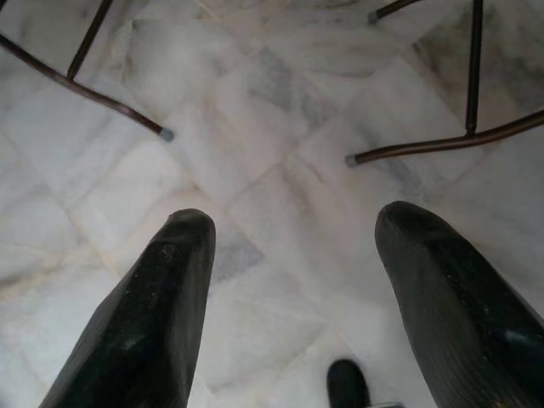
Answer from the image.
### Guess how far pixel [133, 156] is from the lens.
80.3 centimetres.

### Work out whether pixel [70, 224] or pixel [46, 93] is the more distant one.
Pixel [46, 93].

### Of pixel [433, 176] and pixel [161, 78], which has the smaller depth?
Pixel [433, 176].

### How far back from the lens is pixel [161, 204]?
75.8 centimetres.

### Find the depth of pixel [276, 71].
84.6 centimetres.

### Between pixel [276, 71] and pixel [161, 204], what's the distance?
42.2 centimetres.

